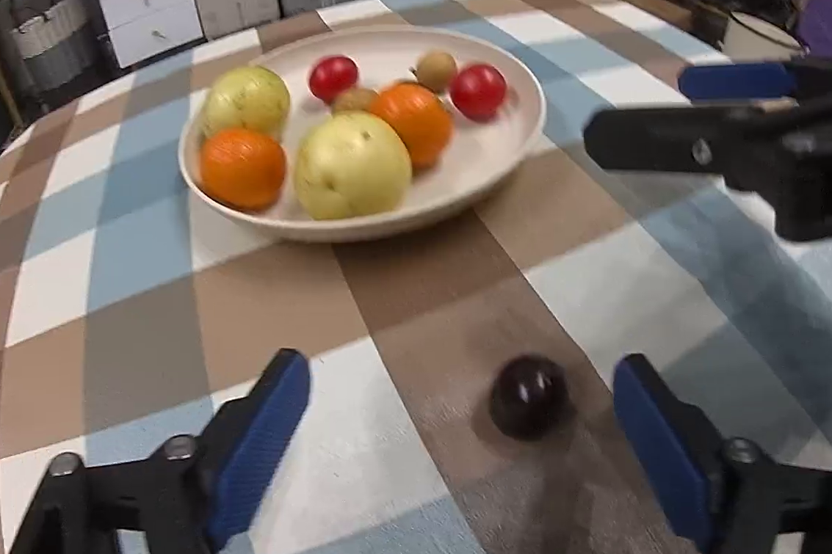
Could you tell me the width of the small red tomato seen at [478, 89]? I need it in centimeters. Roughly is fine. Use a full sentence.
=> The true width of the small red tomato seen at [478, 89] is 3 centimeters.
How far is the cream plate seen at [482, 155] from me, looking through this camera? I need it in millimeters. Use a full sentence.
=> The camera sees the cream plate seen at [482, 155] at a depth of 229 millimeters.
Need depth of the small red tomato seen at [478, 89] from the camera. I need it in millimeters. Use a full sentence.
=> The estimated depth of the small red tomato seen at [478, 89] from the camera is 233 millimeters.
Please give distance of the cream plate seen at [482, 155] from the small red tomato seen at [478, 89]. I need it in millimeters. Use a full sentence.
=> Going straight from the cream plate seen at [482, 155] to the small red tomato seen at [478, 89] covers 38 millimeters.
